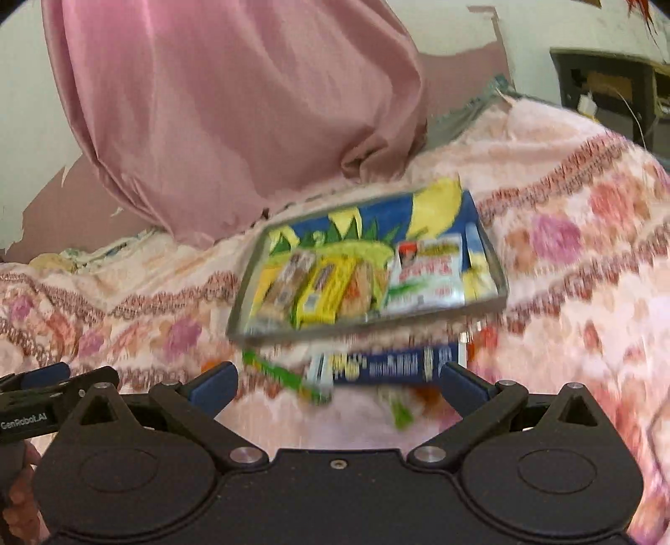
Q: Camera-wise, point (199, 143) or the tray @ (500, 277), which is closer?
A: the tray @ (500, 277)
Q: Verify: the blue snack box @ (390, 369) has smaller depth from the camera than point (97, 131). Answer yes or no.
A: yes
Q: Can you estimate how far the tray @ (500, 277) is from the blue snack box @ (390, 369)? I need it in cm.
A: 16.8 centimeters
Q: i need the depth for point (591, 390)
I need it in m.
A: 0.210 meters
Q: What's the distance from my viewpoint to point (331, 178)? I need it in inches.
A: 31.2 inches
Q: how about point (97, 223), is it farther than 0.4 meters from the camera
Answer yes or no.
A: yes
